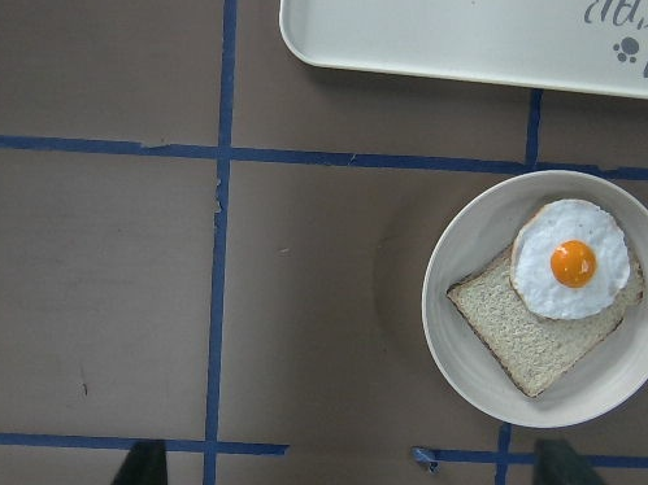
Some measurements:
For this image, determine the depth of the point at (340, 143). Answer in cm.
47.3 centimeters

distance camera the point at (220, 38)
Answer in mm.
459 millimeters

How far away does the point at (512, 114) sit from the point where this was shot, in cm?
47.8 centimeters

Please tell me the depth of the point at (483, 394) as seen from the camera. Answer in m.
0.479 meters

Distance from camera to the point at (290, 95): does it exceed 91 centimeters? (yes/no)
No

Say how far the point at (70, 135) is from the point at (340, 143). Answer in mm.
211 millimeters

